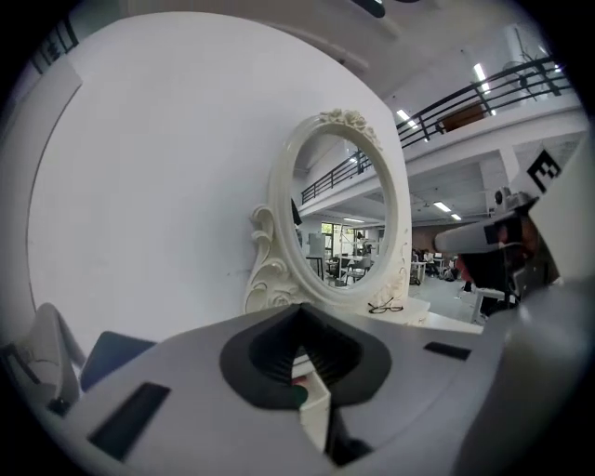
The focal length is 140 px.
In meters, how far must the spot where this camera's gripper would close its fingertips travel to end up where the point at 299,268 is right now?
0.239

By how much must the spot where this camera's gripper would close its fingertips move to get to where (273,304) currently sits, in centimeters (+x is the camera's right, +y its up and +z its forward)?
(-6.9, -12.0, 23.0)

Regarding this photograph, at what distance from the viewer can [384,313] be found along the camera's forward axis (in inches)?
17.65

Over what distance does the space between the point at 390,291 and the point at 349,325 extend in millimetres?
571

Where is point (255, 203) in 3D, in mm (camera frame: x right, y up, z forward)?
(-105, 85, 335)

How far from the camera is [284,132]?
14.17 inches

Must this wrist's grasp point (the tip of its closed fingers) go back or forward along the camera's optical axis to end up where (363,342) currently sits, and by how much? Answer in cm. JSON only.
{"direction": "back", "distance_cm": 5.6}

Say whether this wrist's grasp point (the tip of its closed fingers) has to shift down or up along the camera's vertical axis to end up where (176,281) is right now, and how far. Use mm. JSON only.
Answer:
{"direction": "down", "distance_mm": 52}

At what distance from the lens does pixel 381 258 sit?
50.9 cm

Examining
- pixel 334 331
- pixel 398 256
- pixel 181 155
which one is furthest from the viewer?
pixel 398 256

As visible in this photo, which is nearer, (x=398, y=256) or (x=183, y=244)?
(x=183, y=244)

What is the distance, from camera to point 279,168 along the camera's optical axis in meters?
0.331

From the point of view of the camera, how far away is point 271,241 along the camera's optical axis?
1.079 feet

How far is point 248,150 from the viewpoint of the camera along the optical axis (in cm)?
32.6

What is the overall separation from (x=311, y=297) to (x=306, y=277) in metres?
0.070

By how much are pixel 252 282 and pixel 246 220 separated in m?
0.148

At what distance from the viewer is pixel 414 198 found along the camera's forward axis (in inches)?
129.04

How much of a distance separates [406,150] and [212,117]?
11.986ft

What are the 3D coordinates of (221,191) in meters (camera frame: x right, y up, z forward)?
(-0.183, 0.112, 0.306)

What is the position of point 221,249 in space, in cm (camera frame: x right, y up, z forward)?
(-17.9, -2.9, 30.9)

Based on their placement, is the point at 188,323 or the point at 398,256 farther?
the point at 398,256

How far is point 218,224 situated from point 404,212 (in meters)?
0.723

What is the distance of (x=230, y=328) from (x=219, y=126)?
454 millimetres

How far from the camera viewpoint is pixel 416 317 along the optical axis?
392 millimetres

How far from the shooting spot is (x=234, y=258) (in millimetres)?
320

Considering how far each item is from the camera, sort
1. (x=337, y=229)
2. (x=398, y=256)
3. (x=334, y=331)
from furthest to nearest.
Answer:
(x=337, y=229) > (x=398, y=256) > (x=334, y=331)
